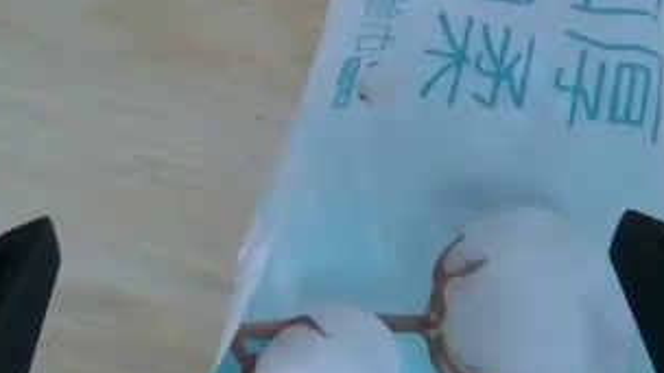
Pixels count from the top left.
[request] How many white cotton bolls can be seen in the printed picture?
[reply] Two white cotton bolls can be seen.
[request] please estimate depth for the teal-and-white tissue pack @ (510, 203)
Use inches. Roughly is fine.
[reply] roughly 6 in
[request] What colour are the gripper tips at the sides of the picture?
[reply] Black
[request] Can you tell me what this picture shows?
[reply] A pale blue and white package printed with cotton bolls and teal Chinese characters lies on a light wood-look surface, with dark gripper tips at the left and right edges.
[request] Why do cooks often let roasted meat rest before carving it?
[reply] Resting helps the meat hold on to more of its juices when it is cut.
